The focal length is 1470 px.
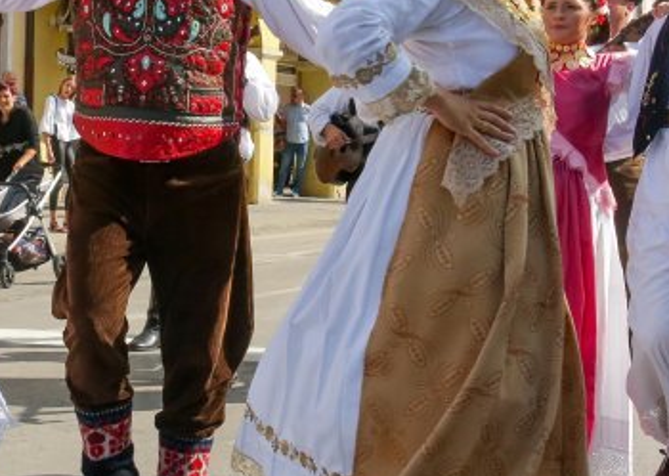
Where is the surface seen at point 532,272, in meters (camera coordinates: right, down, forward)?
(0.48, 0.08, 3.59)

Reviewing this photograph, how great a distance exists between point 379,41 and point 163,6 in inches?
42.9

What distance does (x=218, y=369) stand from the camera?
14.8 ft

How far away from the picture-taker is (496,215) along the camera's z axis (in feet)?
11.7

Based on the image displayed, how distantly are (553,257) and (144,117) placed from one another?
4.35 ft

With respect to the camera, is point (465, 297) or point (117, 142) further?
point (117, 142)

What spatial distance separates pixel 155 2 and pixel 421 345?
141cm

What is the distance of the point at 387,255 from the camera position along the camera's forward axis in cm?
365

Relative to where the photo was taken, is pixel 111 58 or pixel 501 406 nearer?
pixel 501 406

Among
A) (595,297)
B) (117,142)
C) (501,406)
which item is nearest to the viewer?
(501,406)

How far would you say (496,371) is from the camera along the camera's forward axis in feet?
11.4

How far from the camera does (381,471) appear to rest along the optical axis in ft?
11.5

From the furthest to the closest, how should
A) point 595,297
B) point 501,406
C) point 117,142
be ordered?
point 595,297
point 117,142
point 501,406

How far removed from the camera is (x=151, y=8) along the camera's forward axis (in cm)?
427

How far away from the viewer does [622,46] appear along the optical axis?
20.3 feet

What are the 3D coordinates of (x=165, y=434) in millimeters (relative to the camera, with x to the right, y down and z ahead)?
(-514, 597, 4451)

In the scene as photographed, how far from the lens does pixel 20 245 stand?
11.6m

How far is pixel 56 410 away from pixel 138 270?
2.44 metres

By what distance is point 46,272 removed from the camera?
1326 cm

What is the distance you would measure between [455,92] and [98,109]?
119 centimetres

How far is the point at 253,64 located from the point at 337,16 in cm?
143

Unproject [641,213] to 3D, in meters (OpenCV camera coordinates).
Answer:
(1.09, -0.09, 5.31)

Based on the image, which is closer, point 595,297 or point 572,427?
point 572,427
